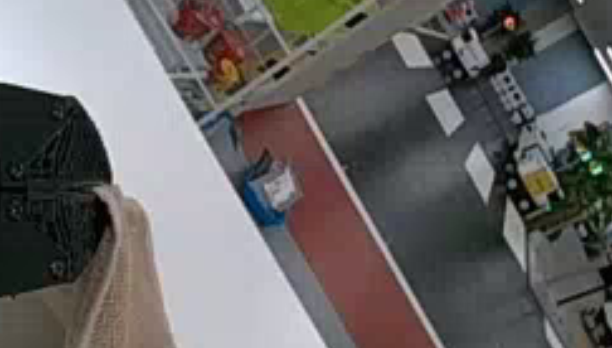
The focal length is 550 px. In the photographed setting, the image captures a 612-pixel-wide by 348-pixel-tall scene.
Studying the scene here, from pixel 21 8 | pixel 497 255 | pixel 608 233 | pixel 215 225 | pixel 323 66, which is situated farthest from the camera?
pixel 608 233

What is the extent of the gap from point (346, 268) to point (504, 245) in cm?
402.6

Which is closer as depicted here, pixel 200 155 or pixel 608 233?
pixel 200 155

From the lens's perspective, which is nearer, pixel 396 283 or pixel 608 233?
pixel 396 283

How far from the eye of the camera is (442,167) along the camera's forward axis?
216.36 inches

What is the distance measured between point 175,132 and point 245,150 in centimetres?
183.1

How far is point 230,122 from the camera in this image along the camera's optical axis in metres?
1.680

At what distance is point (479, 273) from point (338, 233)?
94.93 inches

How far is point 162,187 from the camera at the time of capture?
1.753 feet

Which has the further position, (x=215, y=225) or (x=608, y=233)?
(x=608, y=233)

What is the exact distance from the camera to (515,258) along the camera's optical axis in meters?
6.166

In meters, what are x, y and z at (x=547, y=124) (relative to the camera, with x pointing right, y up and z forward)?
(3.657, 0.742, 8.336)

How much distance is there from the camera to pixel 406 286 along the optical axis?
3.237m

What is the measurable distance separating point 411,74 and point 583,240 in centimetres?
393.7

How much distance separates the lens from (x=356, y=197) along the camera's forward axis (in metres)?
3.201

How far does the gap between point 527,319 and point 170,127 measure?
545.8 cm

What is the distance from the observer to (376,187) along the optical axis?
3.654 m

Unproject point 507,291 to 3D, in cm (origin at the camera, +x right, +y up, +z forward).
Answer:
(190.5, -111.2, 516.5)

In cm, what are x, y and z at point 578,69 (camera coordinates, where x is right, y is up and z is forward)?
(407.4, 156.7, 826.9)

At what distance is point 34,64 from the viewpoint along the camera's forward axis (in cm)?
47.3

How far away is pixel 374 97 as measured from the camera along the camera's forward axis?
15.398 ft

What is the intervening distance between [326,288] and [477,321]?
2.086 metres

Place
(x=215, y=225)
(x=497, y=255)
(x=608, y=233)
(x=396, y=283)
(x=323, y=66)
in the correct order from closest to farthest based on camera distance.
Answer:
(x=215, y=225), (x=323, y=66), (x=396, y=283), (x=497, y=255), (x=608, y=233)
